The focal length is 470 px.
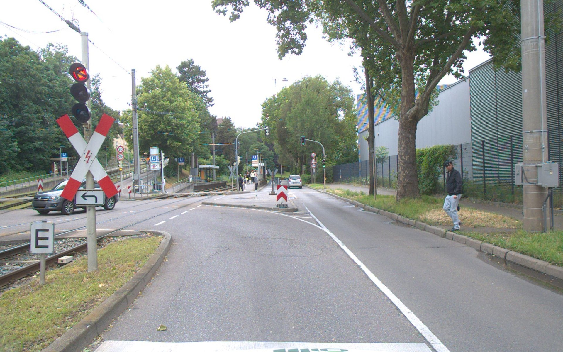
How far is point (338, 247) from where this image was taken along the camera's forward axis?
1055 cm

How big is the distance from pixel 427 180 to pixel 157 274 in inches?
913

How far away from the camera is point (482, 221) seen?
43.9ft

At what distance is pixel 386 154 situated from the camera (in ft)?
145

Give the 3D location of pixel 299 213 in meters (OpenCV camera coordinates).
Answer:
(0.57, 1.62, 20.15)

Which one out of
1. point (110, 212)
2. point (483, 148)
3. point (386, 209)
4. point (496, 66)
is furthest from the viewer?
point (110, 212)

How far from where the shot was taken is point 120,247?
386 inches

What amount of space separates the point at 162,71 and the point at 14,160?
23.3m

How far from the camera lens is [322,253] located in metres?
9.57

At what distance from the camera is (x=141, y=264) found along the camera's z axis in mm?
7532

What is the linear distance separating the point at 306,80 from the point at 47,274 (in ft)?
228

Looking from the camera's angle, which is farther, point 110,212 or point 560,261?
point 110,212

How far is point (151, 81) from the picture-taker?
58.7 m

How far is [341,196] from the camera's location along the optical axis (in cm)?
3397

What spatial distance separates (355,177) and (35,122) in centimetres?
4319

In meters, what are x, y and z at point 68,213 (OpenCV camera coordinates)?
(-10.78, 1.91, 23.45)

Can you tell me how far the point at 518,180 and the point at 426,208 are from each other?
5.81m

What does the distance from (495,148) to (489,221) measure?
718 cm

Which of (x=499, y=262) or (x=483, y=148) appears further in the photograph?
(x=483, y=148)

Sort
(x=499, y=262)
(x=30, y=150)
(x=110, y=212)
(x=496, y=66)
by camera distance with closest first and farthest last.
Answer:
1. (x=499, y=262)
2. (x=496, y=66)
3. (x=110, y=212)
4. (x=30, y=150)

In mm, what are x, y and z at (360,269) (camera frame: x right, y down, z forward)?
(1245, 1530, 7925)

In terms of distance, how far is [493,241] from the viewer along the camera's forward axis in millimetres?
10269

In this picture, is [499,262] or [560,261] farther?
[499,262]
